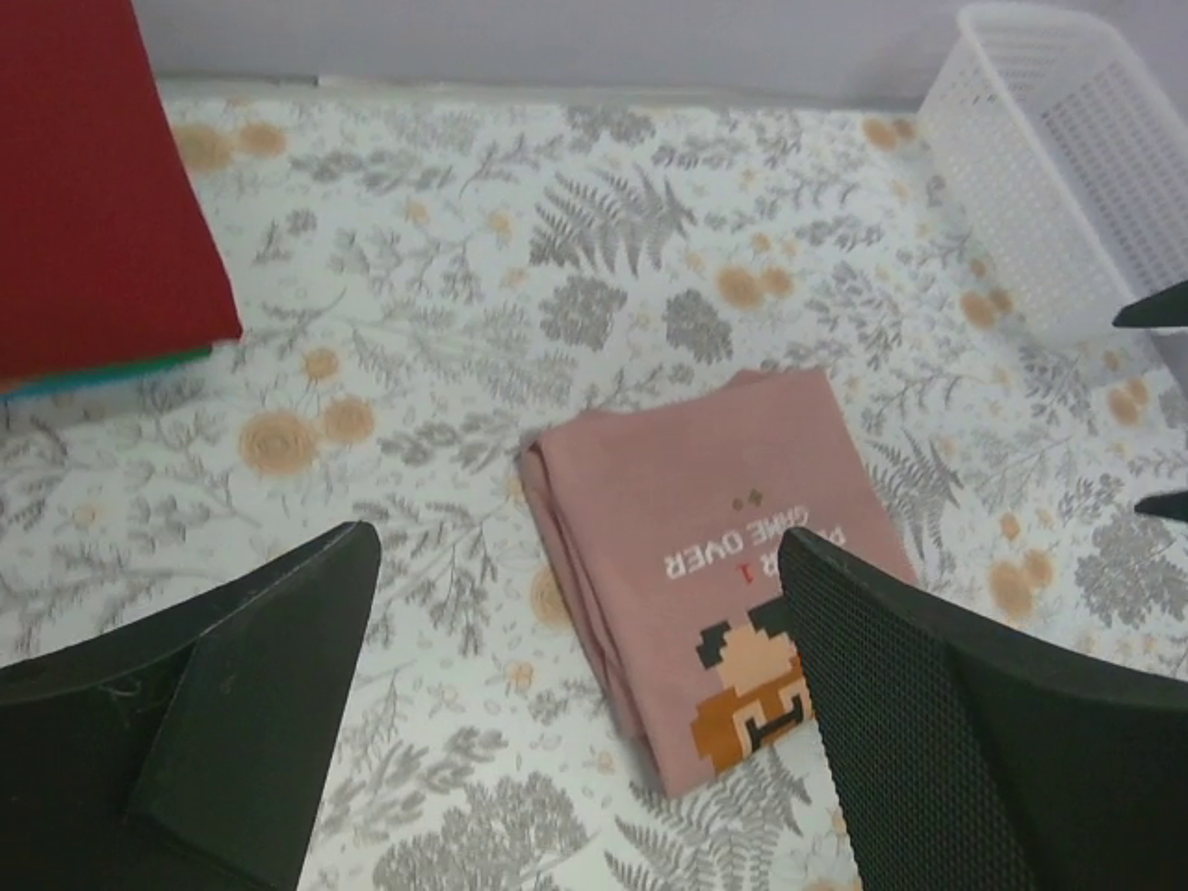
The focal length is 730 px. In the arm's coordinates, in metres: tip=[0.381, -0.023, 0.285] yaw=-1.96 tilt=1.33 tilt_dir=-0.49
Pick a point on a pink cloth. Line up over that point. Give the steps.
Pink cloth: at (665, 505)
Spot straight below the gripper: (392, 688)
Error right in the image ≈ 0.148 m
Error up in the image ≈ 0.111 m
Image right, in the arm's axes = (cos(yaw), sin(yaw)) = (cos(-1.96), sin(-1.96)) = (-0.379, -0.925)
Image up, in the arm's axes = (-sin(yaw), cos(yaw)) = (0.925, -0.379)
Move = error right · image right + error up · image up = 0.148 · (-0.379, -0.925) + 0.111 · (0.925, -0.379) = (0.047, -0.179) m
Goal = tip + move = (0.381, -0.023) + (0.047, -0.179) = (0.428, -0.202) m
Length of the move = √(0.047² + (-0.179)²) = 0.185 m
Lined up before the move (within 0.02 m)? 0.185 ≥ 0.02, so no
